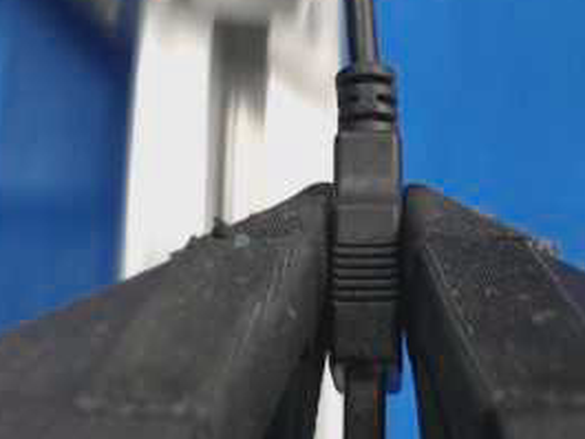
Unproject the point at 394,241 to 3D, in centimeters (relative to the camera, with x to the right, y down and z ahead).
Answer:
(1.1, 0.2, 14.6)

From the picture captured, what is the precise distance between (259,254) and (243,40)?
9.9 cm

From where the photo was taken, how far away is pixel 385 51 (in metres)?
0.241

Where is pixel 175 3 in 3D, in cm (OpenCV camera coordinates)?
(-1.7, -3.2, 20.8)

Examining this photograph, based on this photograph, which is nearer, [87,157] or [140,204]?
[140,204]

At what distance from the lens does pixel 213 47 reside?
0.209m

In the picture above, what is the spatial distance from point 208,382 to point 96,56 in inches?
6.36

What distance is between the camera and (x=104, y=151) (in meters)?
0.229

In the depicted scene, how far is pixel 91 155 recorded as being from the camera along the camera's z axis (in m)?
0.228

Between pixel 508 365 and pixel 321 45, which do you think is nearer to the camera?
pixel 508 365

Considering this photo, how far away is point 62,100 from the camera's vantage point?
233 mm

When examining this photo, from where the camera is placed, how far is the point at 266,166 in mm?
203

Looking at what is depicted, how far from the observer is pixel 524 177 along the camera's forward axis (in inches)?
9.13

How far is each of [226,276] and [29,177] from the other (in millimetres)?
123

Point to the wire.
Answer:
(365, 290)

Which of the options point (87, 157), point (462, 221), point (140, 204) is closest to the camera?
point (462, 221)

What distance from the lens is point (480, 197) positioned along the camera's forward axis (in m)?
0.230

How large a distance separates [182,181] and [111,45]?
4.9 centimetres
